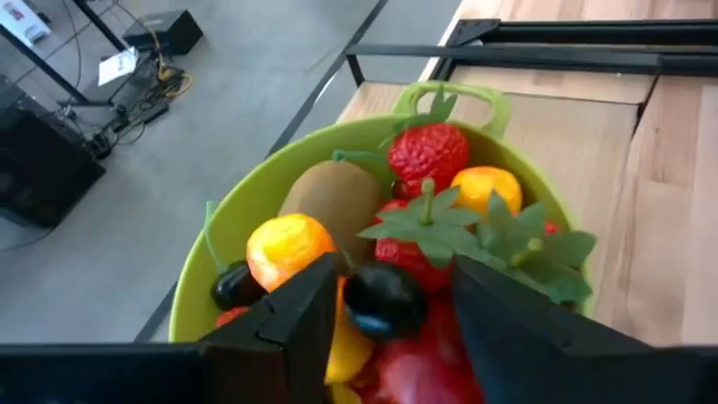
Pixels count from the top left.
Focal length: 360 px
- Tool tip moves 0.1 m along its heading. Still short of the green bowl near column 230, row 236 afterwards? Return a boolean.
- false
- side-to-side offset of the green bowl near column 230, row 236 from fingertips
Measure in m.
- Close to 0.071 m left.
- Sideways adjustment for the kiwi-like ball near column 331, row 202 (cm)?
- 2.3 cm left to line up with the kiwi-like ball near column 331, row 202.
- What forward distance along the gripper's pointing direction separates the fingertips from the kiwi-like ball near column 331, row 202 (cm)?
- 4.6 cm or so.
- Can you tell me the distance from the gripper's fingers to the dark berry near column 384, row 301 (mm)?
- 14 mm from the fingertips.
